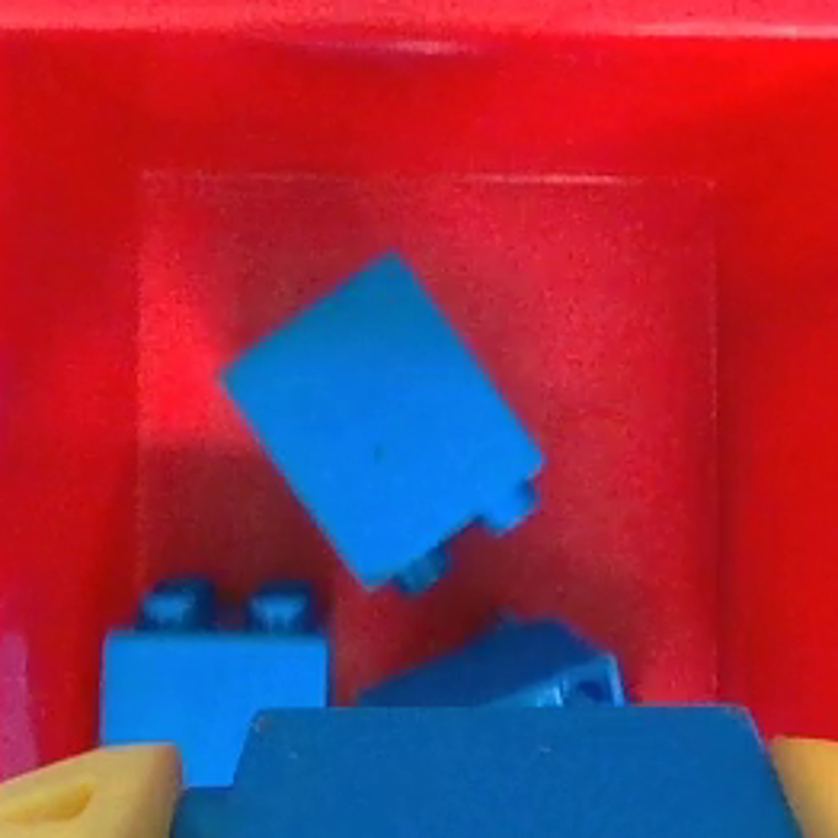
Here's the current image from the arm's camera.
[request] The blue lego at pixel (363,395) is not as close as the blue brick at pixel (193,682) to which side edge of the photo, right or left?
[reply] Left.
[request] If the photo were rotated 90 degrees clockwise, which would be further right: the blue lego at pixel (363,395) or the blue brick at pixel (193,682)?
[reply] The blue lego.
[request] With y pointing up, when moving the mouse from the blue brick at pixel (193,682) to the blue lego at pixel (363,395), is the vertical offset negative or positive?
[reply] Positive.
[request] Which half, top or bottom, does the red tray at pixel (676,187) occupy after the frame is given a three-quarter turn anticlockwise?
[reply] Bottom.
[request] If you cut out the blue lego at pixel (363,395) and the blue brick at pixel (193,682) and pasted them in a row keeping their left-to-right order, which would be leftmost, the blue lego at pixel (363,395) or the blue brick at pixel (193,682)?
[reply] The blue brick.
